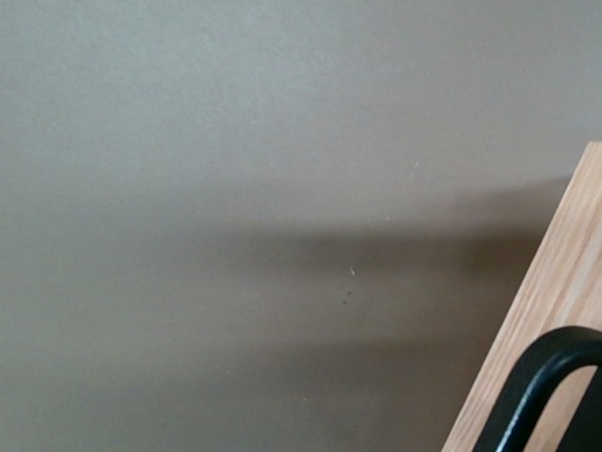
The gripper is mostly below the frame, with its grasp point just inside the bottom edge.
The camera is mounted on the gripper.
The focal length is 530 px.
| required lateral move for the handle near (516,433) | right |
